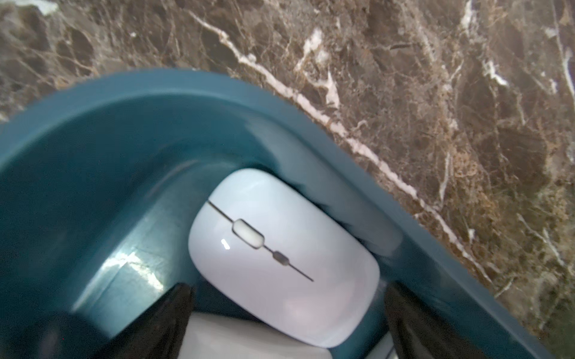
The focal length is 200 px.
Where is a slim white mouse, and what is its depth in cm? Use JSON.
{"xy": [272, 252], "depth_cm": 9.3}
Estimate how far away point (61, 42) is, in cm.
9.1
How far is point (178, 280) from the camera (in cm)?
10.7
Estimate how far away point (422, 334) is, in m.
0.07
